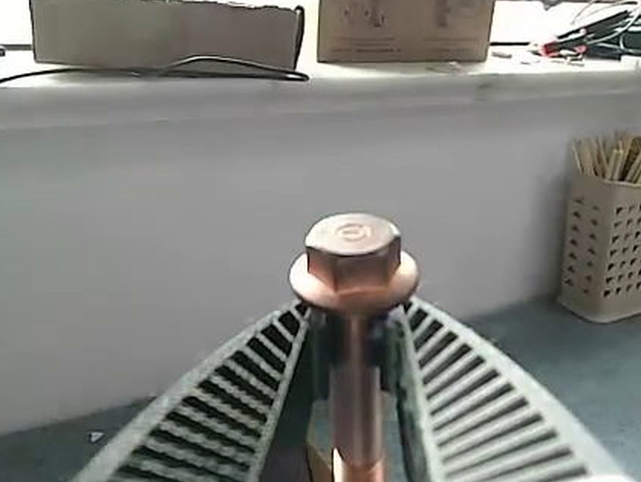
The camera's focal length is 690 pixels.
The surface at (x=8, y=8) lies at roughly 82.5 centimeters from the camera.
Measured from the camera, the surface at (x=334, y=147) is 59.4 centimeters away.
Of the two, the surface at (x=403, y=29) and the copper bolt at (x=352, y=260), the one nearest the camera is the copper bolt at (x=352, y=260).
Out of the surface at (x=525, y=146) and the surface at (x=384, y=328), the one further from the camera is the surface at (x=525, y=146).
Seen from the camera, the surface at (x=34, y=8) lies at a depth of 46.0 centimeters.
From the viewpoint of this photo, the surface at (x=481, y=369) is 10.4 centimeters away.
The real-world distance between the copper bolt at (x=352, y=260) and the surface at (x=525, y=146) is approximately 61.4 centimeters.
